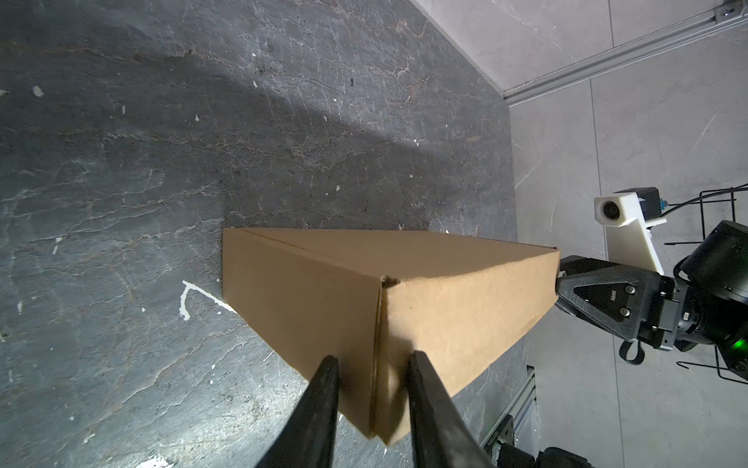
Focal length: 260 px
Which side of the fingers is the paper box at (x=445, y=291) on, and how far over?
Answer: 1.1 in to the right
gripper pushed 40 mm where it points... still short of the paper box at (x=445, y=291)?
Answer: Nope
